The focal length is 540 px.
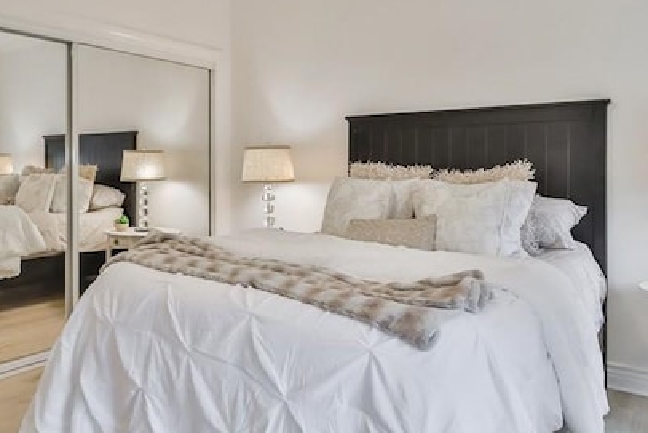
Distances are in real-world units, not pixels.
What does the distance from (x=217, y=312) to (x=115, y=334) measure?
470mm

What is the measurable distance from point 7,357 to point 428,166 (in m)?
2.74

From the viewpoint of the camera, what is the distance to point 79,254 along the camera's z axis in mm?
3357

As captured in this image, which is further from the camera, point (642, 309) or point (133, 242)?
point (133, 242)

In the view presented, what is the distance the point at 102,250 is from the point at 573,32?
3116 mm

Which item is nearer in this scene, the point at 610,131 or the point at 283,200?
the point at 610,131

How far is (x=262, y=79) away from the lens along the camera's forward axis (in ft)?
13.9

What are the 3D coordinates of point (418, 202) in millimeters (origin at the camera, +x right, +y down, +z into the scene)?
(487, -77, 2796)

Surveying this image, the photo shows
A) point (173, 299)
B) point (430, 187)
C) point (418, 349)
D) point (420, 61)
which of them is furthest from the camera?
point (420, 61)

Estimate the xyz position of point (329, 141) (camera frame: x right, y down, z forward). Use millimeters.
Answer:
(37, -551, 3908)

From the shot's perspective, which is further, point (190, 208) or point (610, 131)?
point (190, 208)

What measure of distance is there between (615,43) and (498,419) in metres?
2.31

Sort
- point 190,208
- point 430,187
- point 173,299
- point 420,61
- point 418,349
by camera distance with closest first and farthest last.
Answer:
point 418,349, point 173,299, point 430,187, point 420,61, point 190,208

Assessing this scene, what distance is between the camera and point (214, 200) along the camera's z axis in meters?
4.36

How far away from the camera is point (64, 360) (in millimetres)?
1934

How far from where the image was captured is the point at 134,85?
11.9ft

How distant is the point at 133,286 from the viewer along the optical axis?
189 centimetres

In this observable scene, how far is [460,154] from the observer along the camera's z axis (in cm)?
326

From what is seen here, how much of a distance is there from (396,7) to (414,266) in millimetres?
2210

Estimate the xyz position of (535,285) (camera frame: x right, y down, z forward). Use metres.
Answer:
(0.71, 0.23, 1.86)

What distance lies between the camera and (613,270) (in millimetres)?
2909

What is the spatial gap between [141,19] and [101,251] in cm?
161

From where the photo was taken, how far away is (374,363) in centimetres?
132
